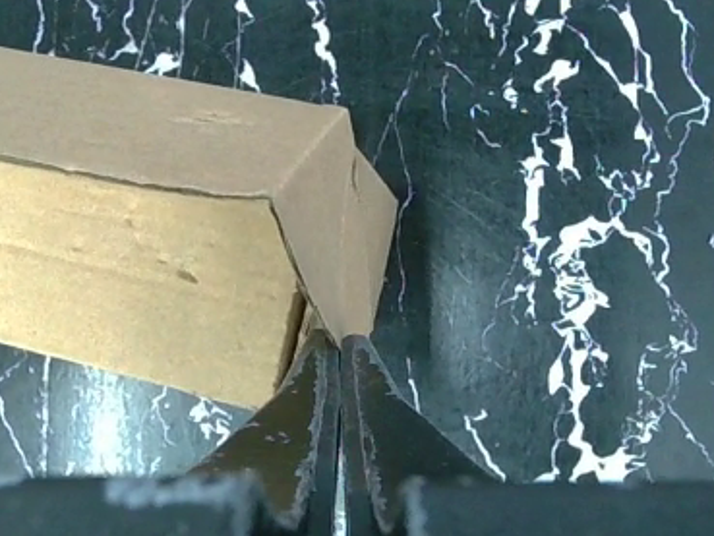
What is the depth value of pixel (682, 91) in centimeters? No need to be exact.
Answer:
about 36 cm
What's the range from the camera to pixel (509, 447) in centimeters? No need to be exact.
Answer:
about 36 cm
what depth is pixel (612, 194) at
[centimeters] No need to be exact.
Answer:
about 36 cm
